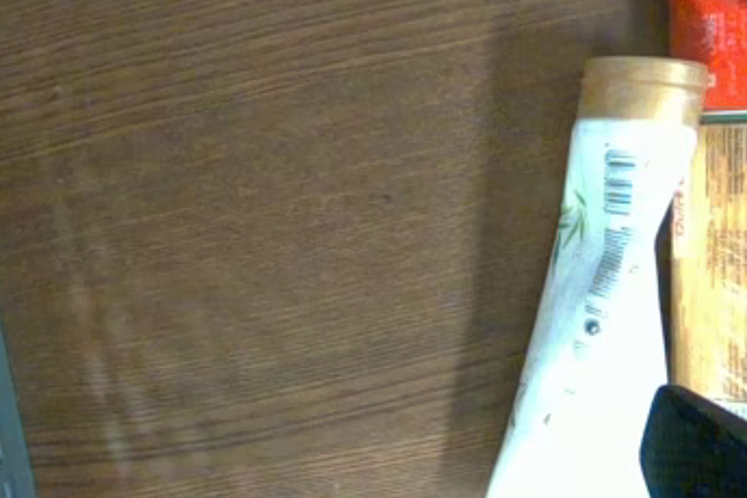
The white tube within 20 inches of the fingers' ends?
yes
